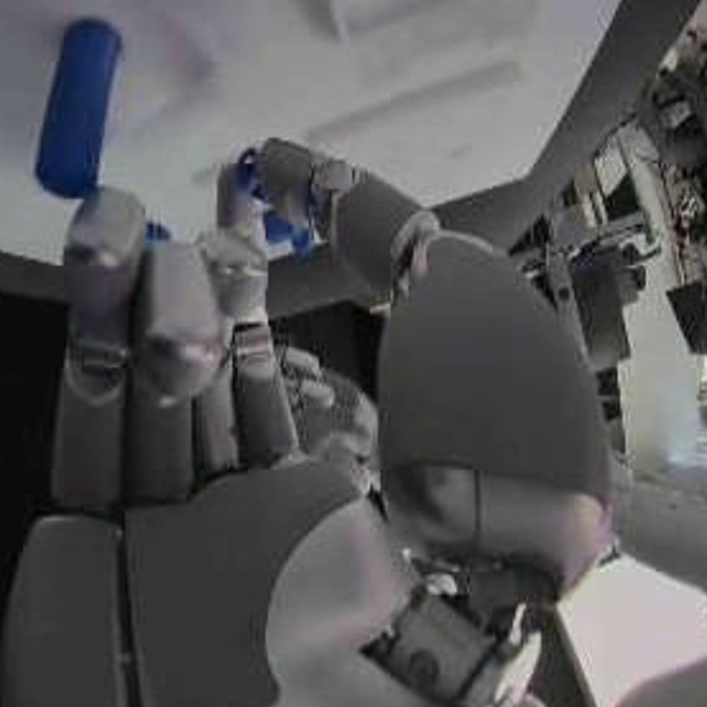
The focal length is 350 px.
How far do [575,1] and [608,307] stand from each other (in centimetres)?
126.7

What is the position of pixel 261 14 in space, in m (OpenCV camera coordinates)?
(-0.027, -0.085, 0.082)

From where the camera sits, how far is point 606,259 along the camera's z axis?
1052mm

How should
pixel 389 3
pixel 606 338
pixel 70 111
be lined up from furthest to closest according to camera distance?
1. pixel 606 338
2. pixel 389 3
3. pixel 70 111

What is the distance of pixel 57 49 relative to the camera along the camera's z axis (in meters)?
0.059

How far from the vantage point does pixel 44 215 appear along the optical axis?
0.141 meters

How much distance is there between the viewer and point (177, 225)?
20.7 cm

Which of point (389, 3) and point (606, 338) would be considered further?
point (606, 338)

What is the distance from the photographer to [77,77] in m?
0.052

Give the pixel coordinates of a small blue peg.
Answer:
(274, 223)

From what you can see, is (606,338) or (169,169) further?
(606,338)

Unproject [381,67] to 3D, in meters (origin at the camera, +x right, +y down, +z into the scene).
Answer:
(0.012, -0.079, 0.102)

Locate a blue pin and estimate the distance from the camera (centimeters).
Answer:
(82, 111), 5.3 centimeters

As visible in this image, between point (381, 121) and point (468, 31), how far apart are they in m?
0.062

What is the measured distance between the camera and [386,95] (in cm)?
14.1

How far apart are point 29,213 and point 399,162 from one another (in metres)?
0.228

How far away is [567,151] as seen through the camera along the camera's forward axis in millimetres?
250

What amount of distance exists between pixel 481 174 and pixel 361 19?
17.9 centimetres

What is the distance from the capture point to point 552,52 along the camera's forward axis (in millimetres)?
125
